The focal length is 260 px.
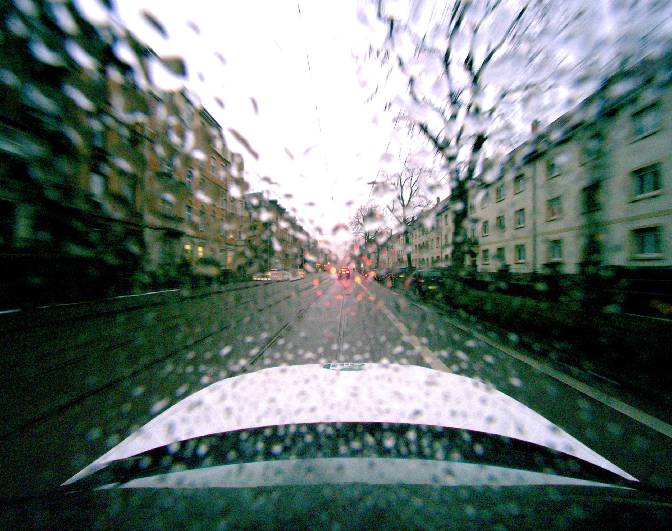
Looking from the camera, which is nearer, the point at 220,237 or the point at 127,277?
the point at 127,277

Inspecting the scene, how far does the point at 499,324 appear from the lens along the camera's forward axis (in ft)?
21.7

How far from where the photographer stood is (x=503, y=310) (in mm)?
6656

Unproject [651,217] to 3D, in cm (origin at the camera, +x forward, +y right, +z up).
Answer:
(1212, 1535, 230)

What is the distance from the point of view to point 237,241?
40.2 metres

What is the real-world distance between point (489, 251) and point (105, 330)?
1174 inches

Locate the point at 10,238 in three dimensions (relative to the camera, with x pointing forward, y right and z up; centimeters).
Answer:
(1246, -1535, 124)

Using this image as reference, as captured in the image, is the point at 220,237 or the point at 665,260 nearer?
the point at 665,260

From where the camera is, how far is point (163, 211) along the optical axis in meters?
24.5

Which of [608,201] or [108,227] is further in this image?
[108,227]

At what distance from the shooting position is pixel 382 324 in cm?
697

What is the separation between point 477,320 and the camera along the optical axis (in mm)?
7397

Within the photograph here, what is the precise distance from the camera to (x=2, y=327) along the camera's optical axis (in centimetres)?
658

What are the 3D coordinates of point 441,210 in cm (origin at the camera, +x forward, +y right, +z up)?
(1697, 711, 361)

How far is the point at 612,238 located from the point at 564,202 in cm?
414

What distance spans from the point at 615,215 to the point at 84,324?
2361cm

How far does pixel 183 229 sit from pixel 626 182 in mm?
32795

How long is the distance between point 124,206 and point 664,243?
33.2 meters

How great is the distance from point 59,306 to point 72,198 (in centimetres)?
1070

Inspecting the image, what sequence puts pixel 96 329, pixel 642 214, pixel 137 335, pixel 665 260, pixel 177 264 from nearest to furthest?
1. pixel 137 335
2. pixel 96 329
3. pixel 665 260
4. pixel 642 214
5. pixel 177 264

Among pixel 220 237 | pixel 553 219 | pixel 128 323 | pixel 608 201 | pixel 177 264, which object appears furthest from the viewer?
pixel 220 237

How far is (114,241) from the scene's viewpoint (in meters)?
19.5

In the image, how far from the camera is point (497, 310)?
22.5ft
